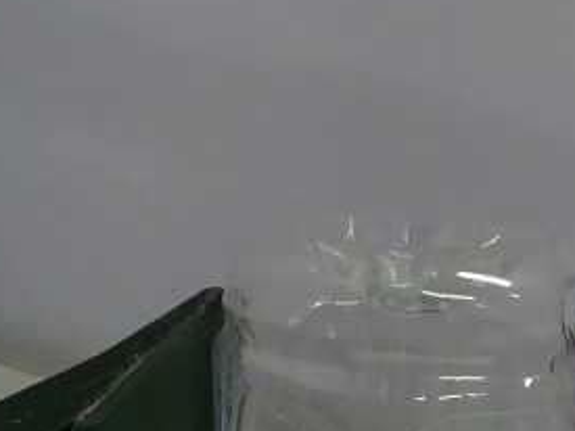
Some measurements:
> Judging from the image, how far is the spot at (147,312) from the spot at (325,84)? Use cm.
22.9 cm
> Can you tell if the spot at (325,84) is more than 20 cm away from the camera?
yes
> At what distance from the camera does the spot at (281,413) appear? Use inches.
5.8 in
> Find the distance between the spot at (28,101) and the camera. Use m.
0.524 m
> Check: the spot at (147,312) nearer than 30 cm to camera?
no
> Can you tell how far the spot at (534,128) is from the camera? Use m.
0.414 m
